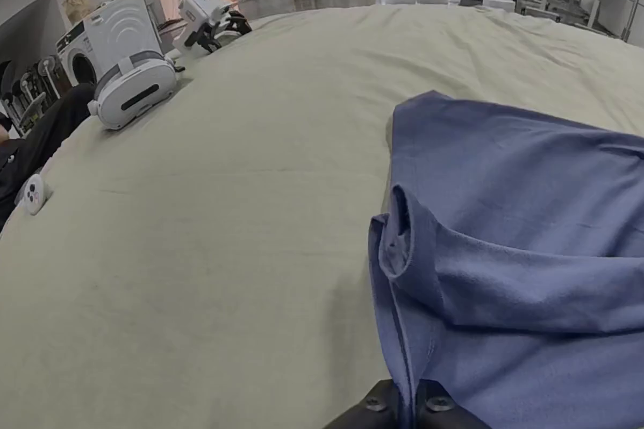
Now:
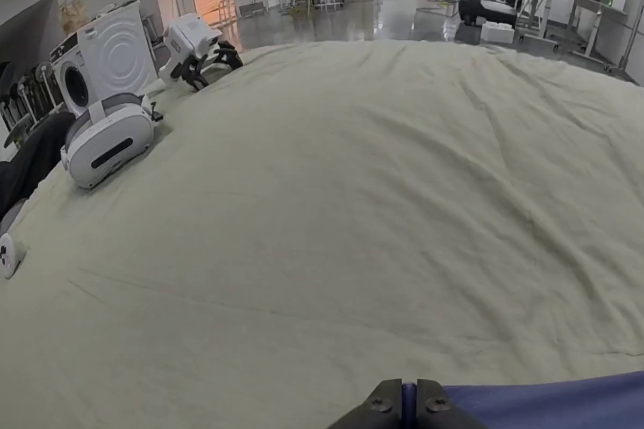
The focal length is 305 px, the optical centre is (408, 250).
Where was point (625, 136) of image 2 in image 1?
[602, 73]
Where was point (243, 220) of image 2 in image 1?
[259, 124]
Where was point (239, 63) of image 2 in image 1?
[248, 29]
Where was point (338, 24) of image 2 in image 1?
[340, 1]
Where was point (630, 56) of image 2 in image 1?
[632, 27]
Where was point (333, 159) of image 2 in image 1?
[334, 82]
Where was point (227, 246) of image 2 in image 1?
[245, 141]
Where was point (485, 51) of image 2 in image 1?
[474, 10]
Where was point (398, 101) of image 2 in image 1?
[391, 45]
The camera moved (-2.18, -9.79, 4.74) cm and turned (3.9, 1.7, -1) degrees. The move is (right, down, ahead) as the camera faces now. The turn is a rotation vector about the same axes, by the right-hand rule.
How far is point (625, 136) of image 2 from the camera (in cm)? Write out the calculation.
In image 1: (602, 73)
Lens distortion: too large to triangulate
Estimated depth: about 42.2 cm
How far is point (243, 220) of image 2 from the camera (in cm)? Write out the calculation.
In image 1: (259, 124)
Lens distortion: too large to triangulate
Estimated depth: about 26.0 cm
